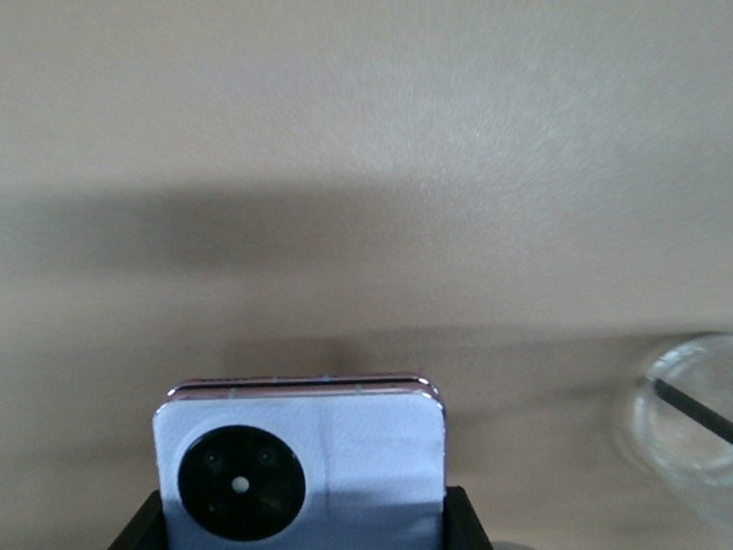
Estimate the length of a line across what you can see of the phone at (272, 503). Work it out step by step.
Actual size ≈ 7.2 cm
Endpoints: (163, 503), (442, 503)
Apparent size = 442 − 163 = 279 px
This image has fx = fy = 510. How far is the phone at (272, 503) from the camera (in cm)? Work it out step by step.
Distance = focal length × actual size ÷ apparent size = 510 × 7.2 ÷ 279 = 13.2 cm
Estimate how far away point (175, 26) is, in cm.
16.8
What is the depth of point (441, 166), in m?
0.177
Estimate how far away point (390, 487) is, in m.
0.129
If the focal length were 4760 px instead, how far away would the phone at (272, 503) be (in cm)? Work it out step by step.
Distance = focal length × actual size ÷ apparent size = 4760 × 7.2 ÷ 279 = 122.8 cm
